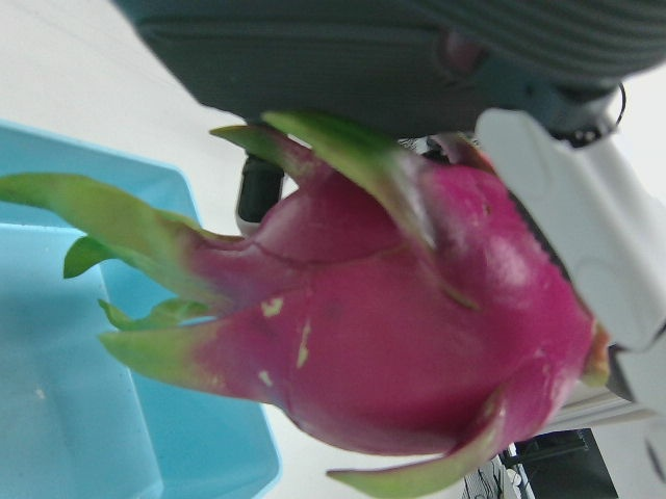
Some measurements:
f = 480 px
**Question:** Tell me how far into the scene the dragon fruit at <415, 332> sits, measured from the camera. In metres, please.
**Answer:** Close to 0.105 m.

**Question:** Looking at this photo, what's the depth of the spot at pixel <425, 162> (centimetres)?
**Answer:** Estimated at 10.8 cm.

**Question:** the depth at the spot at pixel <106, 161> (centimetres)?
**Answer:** 32.1 cm from the camera.

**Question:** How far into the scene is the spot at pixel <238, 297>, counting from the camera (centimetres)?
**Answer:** The depth is 13.6 cm.

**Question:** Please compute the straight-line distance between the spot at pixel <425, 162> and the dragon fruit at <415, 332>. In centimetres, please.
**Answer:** Approximately 3.8 cm.

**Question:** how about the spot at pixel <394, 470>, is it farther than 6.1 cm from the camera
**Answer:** Yes

